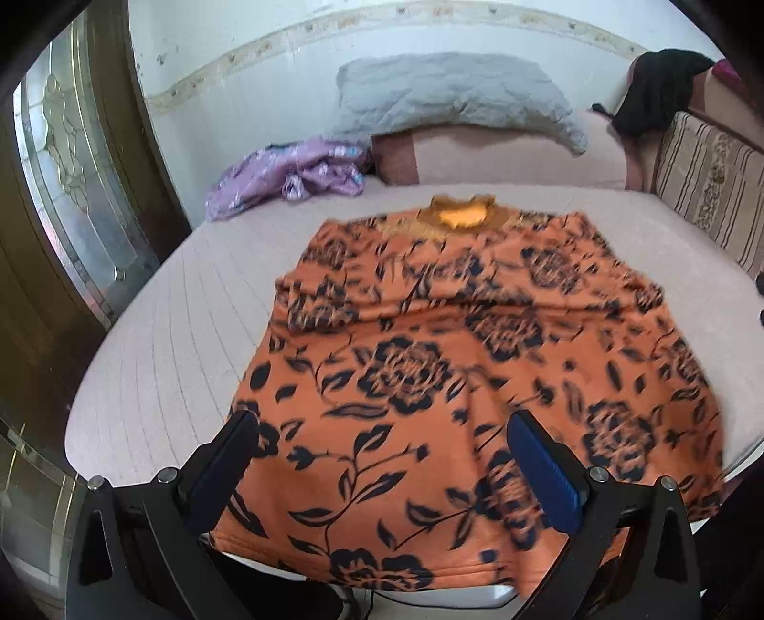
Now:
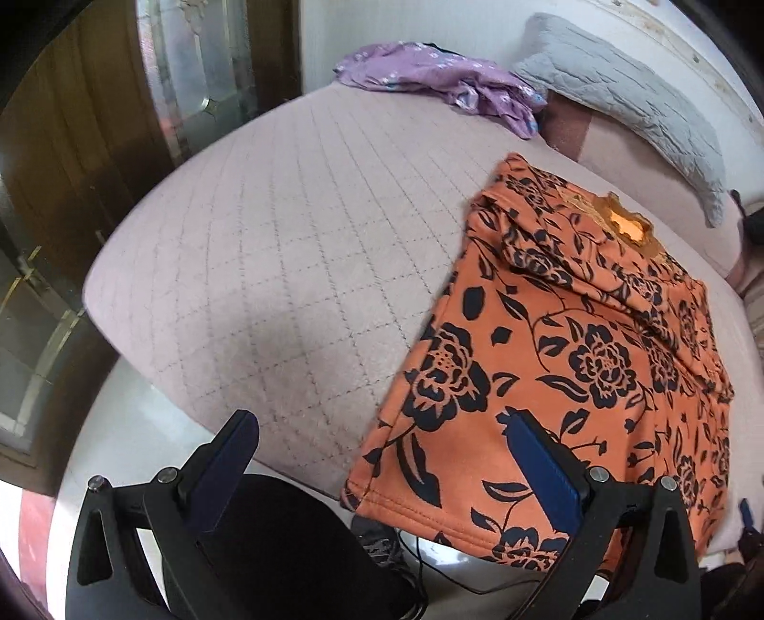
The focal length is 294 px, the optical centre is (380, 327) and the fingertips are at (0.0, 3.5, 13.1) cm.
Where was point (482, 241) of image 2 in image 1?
[278, 321]
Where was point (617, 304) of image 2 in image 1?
[424, 304]
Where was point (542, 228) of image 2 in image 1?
[325, 282]
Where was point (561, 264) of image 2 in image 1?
[345, 303]
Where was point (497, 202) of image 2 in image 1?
[286, 282]
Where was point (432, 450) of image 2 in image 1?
[246, 494]
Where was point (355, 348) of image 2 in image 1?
[197, 436]
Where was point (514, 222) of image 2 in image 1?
[300, 291]
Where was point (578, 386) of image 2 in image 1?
[372, 404]
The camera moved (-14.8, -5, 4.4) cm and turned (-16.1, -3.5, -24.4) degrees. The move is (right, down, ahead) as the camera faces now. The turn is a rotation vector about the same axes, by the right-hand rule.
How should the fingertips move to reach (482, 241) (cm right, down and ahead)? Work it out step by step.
Match in image 1: (278, 321)
Lens distortion: too large to triangulate
Depth by eye ≈ 23.5 cm
Right of the camera ≈ 8.8 cm
Down from the camera ≈ -7.4 cm
From the fingertips = (right, down, depth) − fingertips = (8.8, -7.4, 23.5) − (0.0, 3.5, 13.1) = (8.8, -10.9, 10.4) cm
Would closing now pinch that exact spot? no
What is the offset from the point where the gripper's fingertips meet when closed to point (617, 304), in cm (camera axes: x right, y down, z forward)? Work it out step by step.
Match in image 1: (424, 304)
Lens distortion: too large to triangulate
Depth by eye ≈ 21.2 cm
Right of the camera ≈ 22.5 cm
Down from the camera ≈ -2.2 cm
From the fingertips = (right, down, depth) − fingertips = (22.5, -2.2, 21.2) − (0.0, 3.5, 13.1) = (22.5, -5.7, 8.1) cm
Would closing now pinch that exact spot? no
